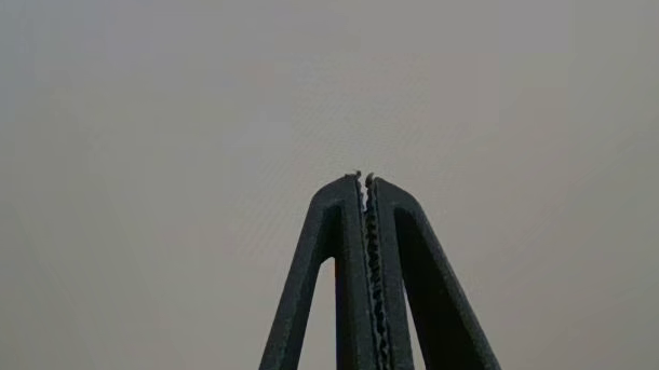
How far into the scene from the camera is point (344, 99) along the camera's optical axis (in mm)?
454

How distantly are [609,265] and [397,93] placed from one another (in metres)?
0.221

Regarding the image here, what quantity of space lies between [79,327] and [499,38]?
36.9cm

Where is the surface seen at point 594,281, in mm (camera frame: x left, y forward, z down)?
(-202, 539, 74)

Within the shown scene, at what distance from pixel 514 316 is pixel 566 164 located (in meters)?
0.135

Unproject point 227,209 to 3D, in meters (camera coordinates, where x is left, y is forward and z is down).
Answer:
(0.072, 0.486, 0.018)

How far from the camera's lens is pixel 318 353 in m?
0.536

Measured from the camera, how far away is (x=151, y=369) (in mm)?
552

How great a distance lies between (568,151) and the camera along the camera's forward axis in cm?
48.4

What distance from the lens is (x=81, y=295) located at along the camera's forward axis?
0.511 metres

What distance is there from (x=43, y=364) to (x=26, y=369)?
16 millimetres

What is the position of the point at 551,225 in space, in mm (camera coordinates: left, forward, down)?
(-160, 512, 30)

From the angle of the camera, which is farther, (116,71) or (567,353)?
(567,353)

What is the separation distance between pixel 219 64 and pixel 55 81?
0.104 meters

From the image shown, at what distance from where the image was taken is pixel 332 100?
45.4 cm

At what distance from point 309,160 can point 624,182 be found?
222mm

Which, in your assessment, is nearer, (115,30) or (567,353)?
(115,30)

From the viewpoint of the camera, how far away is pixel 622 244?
0.524 meters

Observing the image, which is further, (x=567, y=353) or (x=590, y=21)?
(x=567, y=353)

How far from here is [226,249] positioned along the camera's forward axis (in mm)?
501

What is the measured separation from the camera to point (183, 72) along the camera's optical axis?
43.7cm
